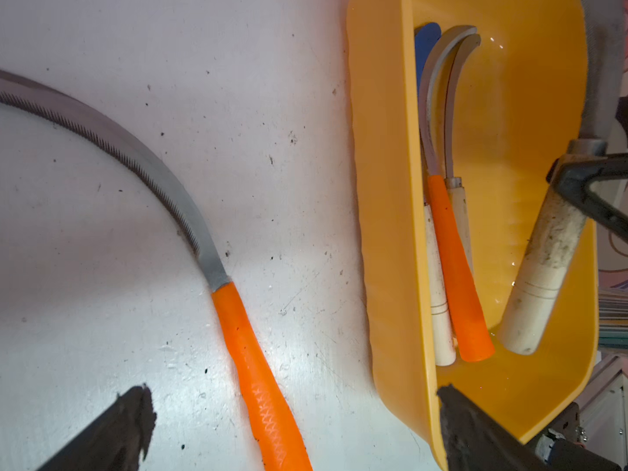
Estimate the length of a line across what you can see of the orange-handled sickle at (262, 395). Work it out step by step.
Actual size ≈ 2.3 cm
Opposite edges: (244, 402), (280, 390)
Size in the image = √((280 - 244)² + (402 - 390)²) = 38 px
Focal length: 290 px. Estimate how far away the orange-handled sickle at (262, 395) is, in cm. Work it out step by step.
Depth = focal length × actual size / size in the image = 290 × 2.3 / 38 = 17.6 cm
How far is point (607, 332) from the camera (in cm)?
37.8
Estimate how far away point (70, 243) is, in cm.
14.5
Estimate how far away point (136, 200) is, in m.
0.159
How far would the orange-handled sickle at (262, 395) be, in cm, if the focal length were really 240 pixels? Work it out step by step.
Depth = focal length × actual size / size in the image = 240 × 2.3 / 38 = 14.5 cm
